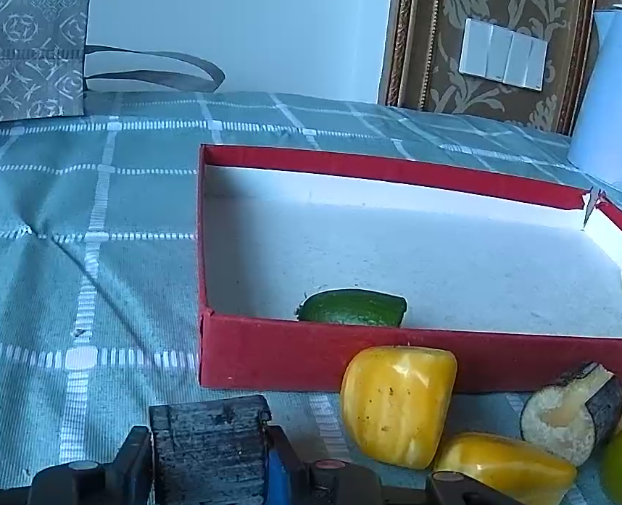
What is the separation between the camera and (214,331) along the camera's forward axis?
178mm

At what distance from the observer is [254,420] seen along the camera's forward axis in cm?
13.5

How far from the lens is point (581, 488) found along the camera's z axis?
176 mm

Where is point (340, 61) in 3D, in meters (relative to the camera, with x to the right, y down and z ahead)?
(0.052, -0.287, 0.784)

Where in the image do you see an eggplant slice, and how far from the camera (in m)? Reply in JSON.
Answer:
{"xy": [571, 411], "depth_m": 0.177}

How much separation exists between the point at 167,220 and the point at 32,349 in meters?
0.135

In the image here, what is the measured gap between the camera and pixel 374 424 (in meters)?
0.165

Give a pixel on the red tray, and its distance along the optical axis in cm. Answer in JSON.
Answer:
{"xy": [263, 345], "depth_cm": 18.3}

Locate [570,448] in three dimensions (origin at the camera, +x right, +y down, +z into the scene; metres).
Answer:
(0.099, 0.068, 0.176)

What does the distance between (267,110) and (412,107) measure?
31.0 cm

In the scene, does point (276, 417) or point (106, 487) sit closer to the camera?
point (106, 487)

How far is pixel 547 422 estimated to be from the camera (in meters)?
0.184

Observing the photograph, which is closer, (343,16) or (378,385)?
(378,385)

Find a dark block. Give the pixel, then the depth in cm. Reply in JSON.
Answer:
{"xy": [210, 458], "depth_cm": 12.6}

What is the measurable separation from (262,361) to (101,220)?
0.531 feet

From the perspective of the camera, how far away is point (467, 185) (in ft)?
1.255

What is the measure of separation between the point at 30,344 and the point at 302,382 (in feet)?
0.358

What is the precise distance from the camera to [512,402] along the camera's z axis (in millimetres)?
215

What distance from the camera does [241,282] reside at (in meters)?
0.259
